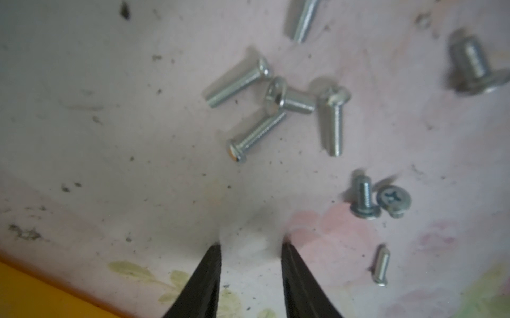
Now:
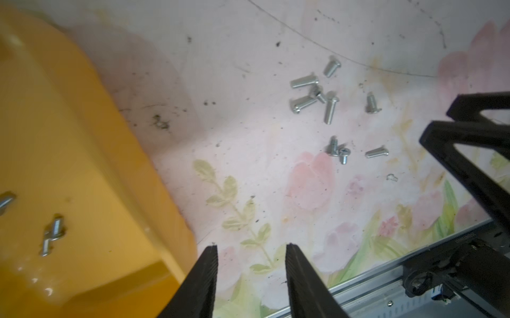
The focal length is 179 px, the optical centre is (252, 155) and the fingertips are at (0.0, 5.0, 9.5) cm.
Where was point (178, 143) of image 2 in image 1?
[69, 250]
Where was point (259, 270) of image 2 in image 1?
out of view
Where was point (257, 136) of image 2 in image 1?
[188, 212]
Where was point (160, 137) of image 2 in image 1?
[39, 249]
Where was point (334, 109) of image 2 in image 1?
[345, 119]
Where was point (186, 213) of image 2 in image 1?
[142, 315]
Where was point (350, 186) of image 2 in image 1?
[422, 241]
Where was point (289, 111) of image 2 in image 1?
[227, 156]
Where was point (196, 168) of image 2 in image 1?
[119, 271]
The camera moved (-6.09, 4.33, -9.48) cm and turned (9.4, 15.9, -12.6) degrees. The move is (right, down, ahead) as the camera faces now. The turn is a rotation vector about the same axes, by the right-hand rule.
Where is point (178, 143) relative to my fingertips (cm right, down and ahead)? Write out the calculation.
Same point in image 1: (69, 250)
Lens distortion: small
With the camera's turn undone = (69, 250) rotated by (-9.4, -15.9, 12.6) degrees = (-158, 276)
Disparity in x = -158 - 178 = -336 px
Pixels from centre = -158 - 252 = -410 px
Depth = (focal length * move right - pixels from centre * move ahead) / disparity = (179 * (-6.09) - (-410) * (-9.48)) / (-336) = (-1090.11 - 3886.8) / (-336) = -4976.91 / (-336) = 14.8 cm
Right of the camera = (x - centre x) * depth / focal length = (178 - 252) * 14.8 / 179 = -6.1 cm
Down from the camera = (y - centre y) * depth / focal length = (143 - 155) * 14.8 / 179 = -1.0 cm
From the fingertips = (right, down, depth) - fingertips = (-6.1, -1.0, 14.8) - (0.0, 5.0, 9.5) = (-6.1, -6.0, 5.3) cm
Between the fingers? no
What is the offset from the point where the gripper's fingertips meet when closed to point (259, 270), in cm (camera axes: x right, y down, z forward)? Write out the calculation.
Same point in image 1: out of view, so can't triangulate
Estimated depth ≈ 21.4 cm
Right of the camera ≈ 0.9 cm
Down from the camera ≈ 12.9 cm
From the fingertips = (right, down, depth) - fingertips = (0.9, 12.9, 21.4) - (0.0, 5.0, 9.5) = (0.9, 7.9, 11.9) cm
Between the fingers? no
